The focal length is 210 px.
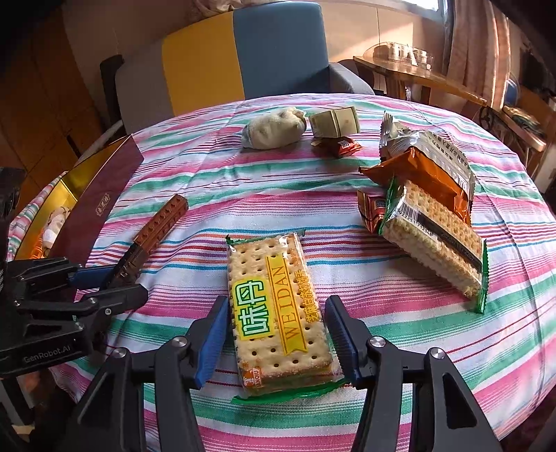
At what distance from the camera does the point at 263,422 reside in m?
0.086

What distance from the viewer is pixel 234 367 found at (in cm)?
10.7

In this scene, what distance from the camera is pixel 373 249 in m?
0.142

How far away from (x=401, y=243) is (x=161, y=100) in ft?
3.860

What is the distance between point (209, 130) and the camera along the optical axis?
0.308m

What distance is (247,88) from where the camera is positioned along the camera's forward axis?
2.442 ft

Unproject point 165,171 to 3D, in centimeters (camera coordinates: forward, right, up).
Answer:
(24.6, -15.0, 9.7)

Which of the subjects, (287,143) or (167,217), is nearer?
(167,217)

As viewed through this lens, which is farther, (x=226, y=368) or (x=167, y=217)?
(x=167, y=217)

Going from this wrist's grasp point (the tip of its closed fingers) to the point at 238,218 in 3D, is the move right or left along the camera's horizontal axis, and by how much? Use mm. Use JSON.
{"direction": "left", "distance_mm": 33}

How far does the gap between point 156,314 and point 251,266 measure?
0.268 feet

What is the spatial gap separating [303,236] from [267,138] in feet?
0.448

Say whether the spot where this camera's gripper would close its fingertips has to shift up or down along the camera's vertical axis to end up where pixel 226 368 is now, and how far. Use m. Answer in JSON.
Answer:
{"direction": "down", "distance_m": 0.035}

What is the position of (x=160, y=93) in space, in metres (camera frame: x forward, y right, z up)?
(0.745, -0.583, 0.749)

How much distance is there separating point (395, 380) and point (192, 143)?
0.351 m

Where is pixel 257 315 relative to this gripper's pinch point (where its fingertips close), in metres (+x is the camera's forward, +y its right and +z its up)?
(-0.023, -0.011, 0.000)

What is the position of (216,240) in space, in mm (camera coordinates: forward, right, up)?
(163, -48, 3)

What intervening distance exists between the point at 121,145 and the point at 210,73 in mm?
761

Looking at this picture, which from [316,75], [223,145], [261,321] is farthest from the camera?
[316,75]

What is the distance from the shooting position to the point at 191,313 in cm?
13.0

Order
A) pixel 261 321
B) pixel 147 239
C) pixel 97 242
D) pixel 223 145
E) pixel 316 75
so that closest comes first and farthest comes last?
1. pixel 261 321
2. pixel 147 239
3. pixel 97 242
4. pixel 223 145
5. pixel 316 75

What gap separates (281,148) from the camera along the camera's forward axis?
0.238m

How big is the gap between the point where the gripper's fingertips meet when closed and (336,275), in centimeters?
4.1

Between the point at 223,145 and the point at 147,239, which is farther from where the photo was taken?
the point at 223,145

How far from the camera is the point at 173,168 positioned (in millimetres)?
248

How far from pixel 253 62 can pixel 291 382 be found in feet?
3.319

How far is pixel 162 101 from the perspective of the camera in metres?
0.778
